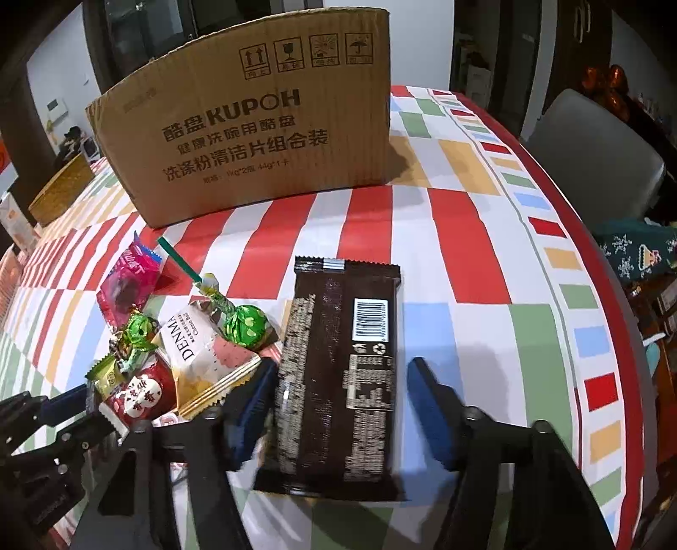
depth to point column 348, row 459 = 3.6 inches
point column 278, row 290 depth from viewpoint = 6.2 inches
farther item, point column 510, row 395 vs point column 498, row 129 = Point column 498, row 129
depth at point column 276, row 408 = 3.9 inches
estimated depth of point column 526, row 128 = 64.5 inches
